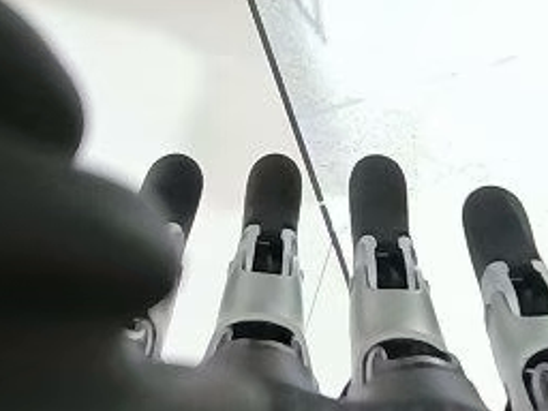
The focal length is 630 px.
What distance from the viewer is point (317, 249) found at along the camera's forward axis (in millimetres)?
644

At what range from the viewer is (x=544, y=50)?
55.8 centimetres

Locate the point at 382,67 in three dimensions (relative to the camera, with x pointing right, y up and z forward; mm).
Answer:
(101, 130, 590)

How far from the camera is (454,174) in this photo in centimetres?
61.2

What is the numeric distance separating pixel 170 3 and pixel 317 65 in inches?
9.21

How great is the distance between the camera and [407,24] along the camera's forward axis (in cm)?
57.2

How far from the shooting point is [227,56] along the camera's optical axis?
18.16 inches

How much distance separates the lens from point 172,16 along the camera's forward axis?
393mm

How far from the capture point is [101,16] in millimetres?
320

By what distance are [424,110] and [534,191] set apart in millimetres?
127

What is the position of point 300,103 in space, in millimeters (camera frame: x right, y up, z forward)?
(26, 101, 618)

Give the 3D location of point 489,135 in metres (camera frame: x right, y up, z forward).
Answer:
(0.200, 0.066, 0.593)

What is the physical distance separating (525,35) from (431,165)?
14.4 cm

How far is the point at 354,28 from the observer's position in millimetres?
583

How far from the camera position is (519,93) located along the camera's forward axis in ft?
1.89
